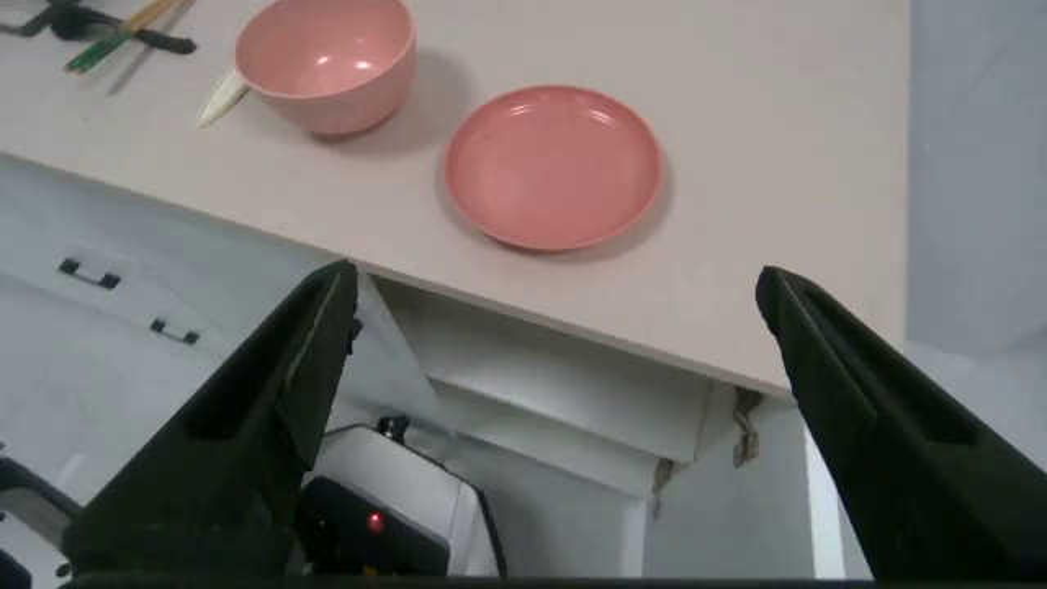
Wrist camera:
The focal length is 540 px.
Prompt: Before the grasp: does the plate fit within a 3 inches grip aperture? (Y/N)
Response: N.

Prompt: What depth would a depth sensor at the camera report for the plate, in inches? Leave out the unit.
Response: 18

